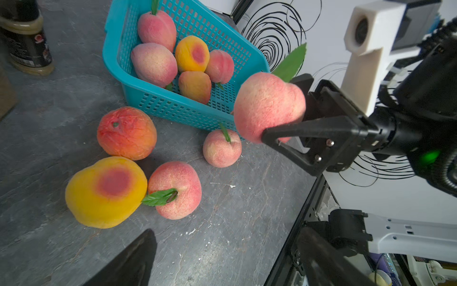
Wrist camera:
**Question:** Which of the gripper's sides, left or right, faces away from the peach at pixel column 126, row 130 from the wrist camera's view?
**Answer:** right

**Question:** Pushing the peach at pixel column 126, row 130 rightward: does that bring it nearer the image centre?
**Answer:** yes

